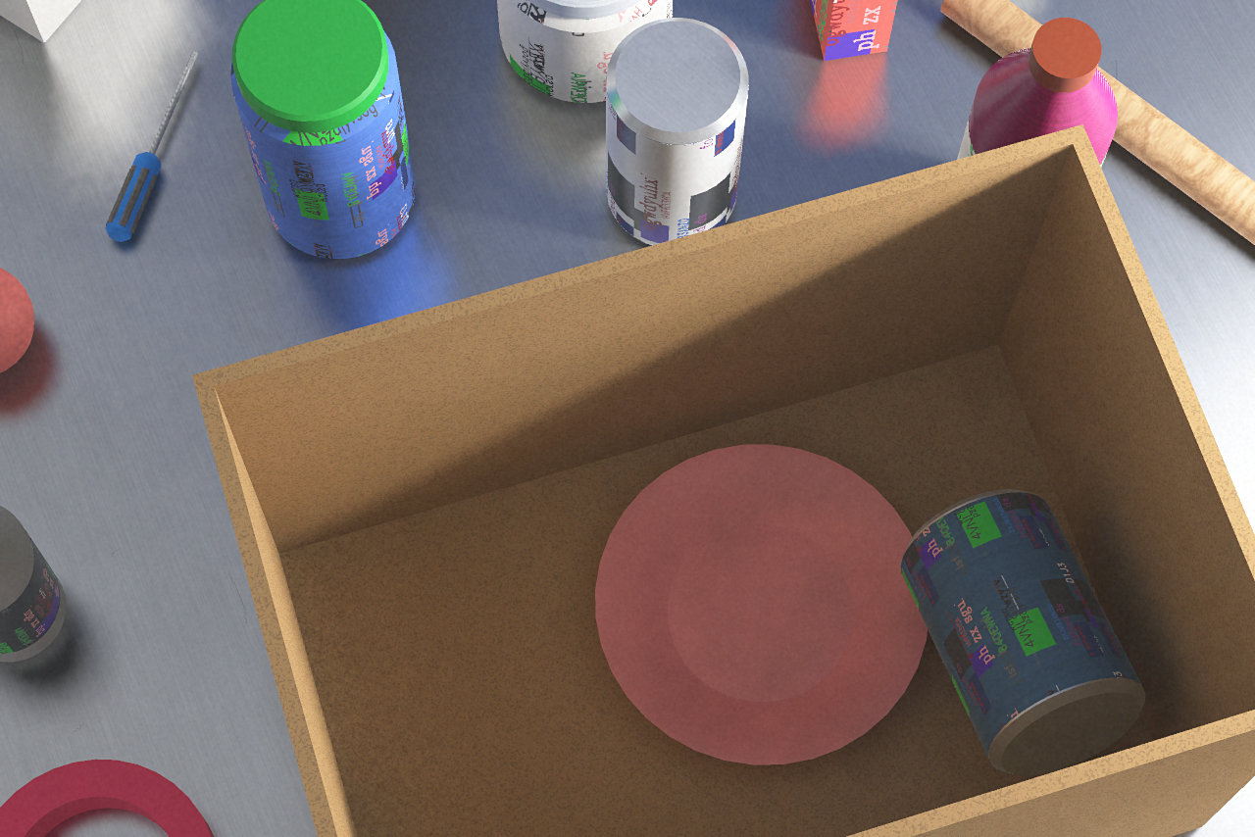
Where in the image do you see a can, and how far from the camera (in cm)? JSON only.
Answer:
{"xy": [1021, 632], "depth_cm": 111.1}

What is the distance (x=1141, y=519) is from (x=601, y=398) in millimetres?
246

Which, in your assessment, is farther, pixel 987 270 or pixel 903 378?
pixel 903 378

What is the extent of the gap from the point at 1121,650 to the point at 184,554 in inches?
17.38

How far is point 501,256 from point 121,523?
229 mm

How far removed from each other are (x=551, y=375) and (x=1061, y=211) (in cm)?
23.2

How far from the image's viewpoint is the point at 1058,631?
110.9 cm

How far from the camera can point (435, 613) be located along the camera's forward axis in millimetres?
1217

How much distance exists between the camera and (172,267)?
1283mm

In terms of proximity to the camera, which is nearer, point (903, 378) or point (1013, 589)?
point (1013, 589)

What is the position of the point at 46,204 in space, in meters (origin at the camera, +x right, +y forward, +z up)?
(-0.292, 1.294, 0.108)

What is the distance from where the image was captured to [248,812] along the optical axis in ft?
3.888

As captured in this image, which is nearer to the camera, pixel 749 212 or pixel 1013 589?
pixel 1013 589

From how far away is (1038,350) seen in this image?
3.940ft

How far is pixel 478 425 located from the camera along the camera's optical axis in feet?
3.782

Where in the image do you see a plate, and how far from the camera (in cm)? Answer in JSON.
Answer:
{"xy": [759, 605], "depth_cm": 121.5}

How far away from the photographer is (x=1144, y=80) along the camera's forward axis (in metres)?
1.324

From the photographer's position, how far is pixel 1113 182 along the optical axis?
130.3cm

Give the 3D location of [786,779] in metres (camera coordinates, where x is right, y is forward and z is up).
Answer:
(0.074, 1.189, -0.167)
